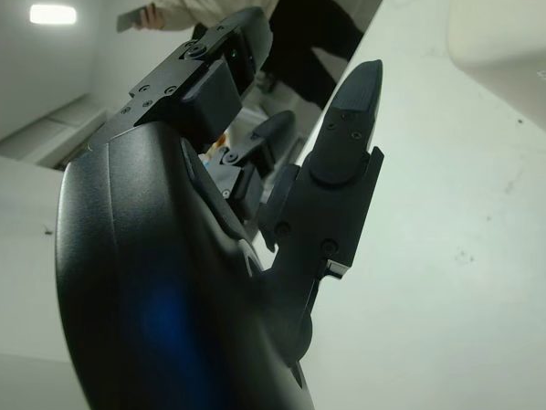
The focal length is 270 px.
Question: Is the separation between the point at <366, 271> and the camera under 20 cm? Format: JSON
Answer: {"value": false}

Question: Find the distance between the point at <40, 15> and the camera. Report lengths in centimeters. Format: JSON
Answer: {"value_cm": 211}

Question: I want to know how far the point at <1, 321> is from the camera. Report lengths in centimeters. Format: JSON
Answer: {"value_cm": 140}

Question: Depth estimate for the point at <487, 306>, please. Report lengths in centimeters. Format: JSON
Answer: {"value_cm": 23}

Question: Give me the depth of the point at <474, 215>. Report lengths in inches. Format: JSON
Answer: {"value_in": 10}

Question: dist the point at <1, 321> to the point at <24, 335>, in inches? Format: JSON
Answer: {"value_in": 6}

